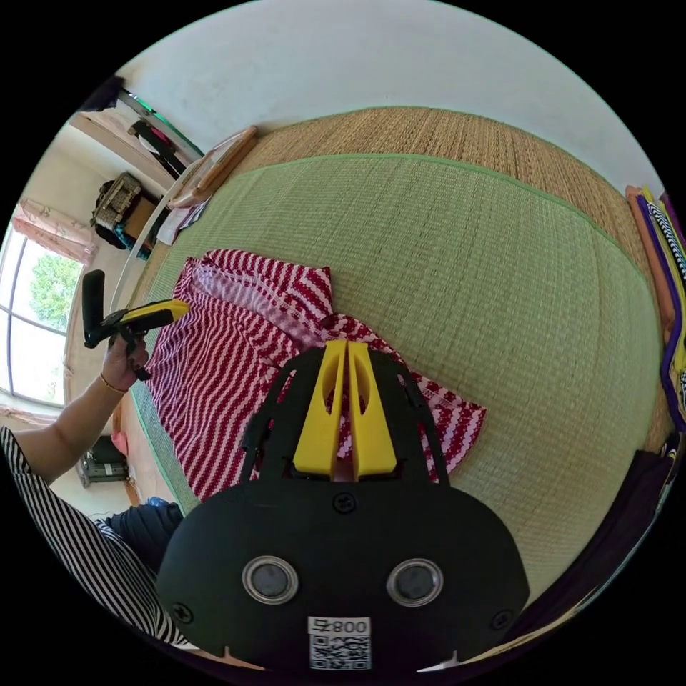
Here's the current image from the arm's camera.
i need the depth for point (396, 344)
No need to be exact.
Approx. 0.15 m.
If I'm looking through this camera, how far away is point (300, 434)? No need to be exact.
Approx. 0.07 m.
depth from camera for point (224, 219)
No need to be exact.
Approx. 0.29 m.
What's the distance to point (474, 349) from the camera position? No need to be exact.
Approx. 0.13 m.
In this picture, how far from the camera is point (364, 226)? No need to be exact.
Approx. 0.18 m.
